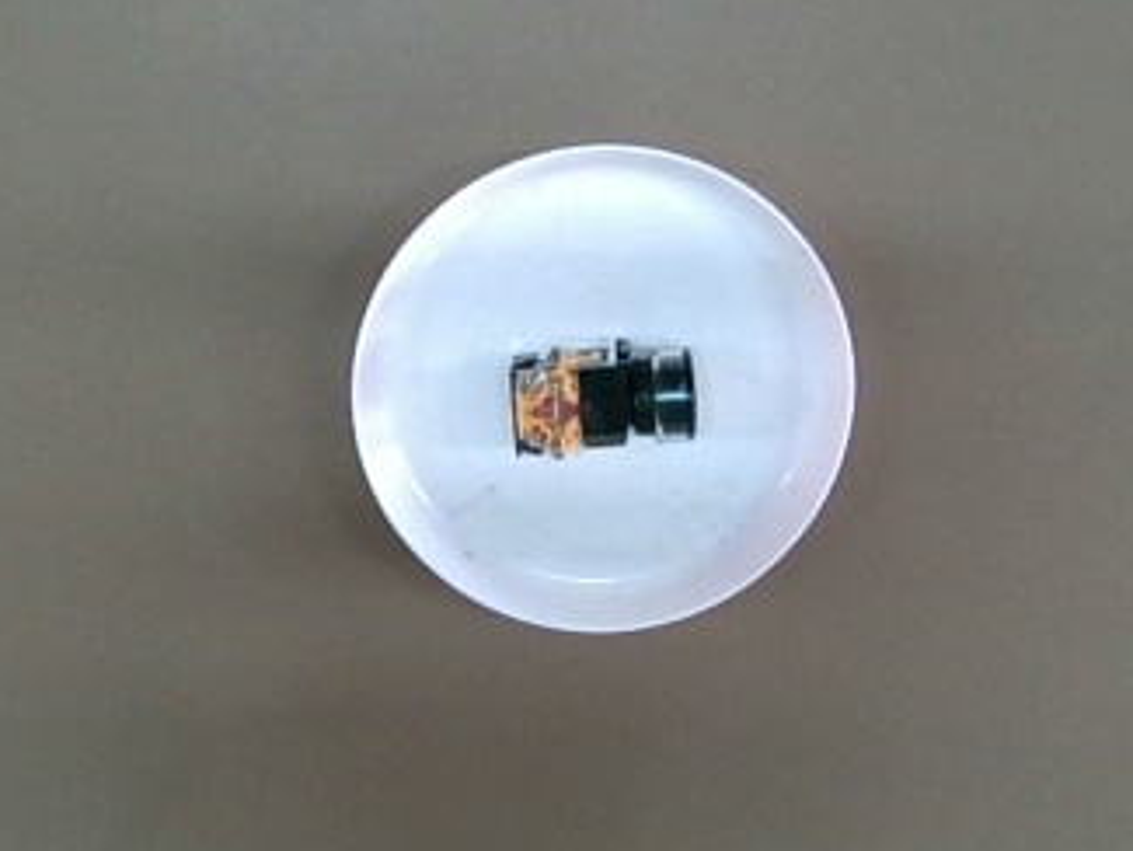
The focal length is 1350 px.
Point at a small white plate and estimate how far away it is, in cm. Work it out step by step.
Position in the image: (573, 245)
Edges: (353, 388), (852, 388)
Apparent span = 852 − 353 = 499 px
Physical span ≈ 18.5 cm
Distance from the camera = focal length × physical span / apparent span = 1350 × 18.5 / 499 = 50.1 cm
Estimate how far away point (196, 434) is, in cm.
51.7
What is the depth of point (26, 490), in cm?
52.2
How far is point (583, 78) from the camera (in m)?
0.48
